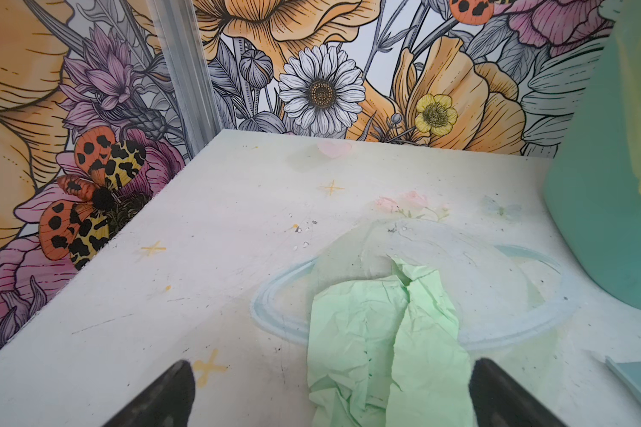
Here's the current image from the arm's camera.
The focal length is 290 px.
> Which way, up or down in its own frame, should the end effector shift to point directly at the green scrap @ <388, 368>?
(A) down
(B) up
(A)
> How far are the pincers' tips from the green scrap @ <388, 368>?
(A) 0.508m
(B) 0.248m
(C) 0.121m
(C)
